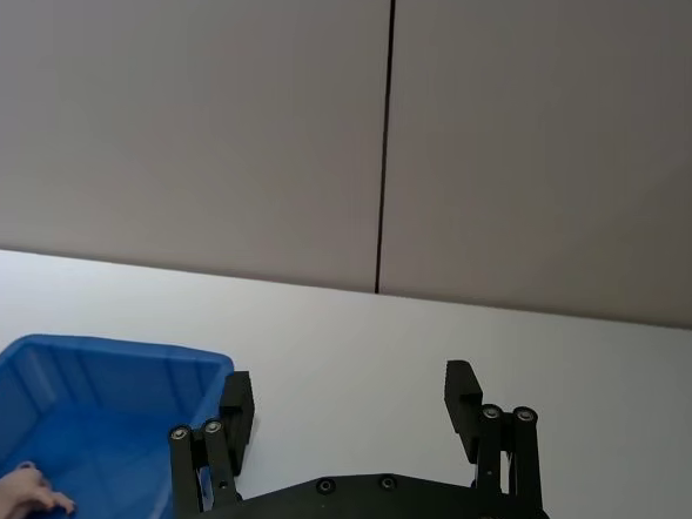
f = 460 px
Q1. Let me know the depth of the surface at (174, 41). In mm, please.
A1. 431 millimeters

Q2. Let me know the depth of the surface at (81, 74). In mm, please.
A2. 465 millimeters

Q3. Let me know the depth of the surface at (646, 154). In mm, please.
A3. 404 millimeters

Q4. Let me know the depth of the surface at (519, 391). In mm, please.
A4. 408 millimeters

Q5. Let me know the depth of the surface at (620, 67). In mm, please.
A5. 374 millimeters

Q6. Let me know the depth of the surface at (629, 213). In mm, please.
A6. 433 millimeters

